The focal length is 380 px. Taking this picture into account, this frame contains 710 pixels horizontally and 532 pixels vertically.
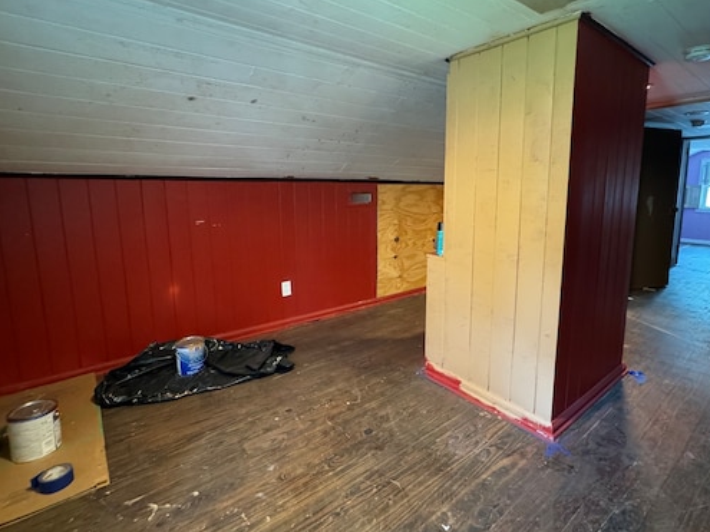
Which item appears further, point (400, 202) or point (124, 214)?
point (400, 202)

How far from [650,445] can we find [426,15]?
2.22 metres

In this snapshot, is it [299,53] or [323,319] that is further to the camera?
[323,319]

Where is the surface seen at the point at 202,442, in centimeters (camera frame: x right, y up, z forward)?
(-71, -83, 196)

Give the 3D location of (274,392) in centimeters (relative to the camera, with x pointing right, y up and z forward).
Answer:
(-46, -74, 237)

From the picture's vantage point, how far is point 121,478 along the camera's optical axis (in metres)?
1.76

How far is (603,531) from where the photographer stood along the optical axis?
1.36m

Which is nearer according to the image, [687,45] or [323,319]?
[687,45]

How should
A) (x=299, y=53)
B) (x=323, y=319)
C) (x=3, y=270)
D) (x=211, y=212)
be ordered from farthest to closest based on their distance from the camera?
1. (x=323, y=319)
2. (x=211, y=212)
3. (x=3, y=270)
4. (x=299, y=53)

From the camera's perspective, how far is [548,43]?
1517 mm

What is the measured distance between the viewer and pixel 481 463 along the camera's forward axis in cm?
171

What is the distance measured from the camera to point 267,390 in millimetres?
2389

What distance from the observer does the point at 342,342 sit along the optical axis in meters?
3.03

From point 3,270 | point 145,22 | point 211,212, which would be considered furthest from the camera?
point 211,212

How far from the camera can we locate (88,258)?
8.25 feet

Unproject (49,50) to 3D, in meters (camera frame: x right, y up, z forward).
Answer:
(-1.17, 0.84, 1.50)

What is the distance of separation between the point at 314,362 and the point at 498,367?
4.12ft

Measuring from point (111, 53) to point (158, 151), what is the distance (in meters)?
0.74

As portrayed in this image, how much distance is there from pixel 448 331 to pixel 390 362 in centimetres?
56

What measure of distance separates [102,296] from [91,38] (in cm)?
164

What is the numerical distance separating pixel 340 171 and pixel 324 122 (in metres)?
0.80

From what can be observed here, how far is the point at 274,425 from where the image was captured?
206 cm

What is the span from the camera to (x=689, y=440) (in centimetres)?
177
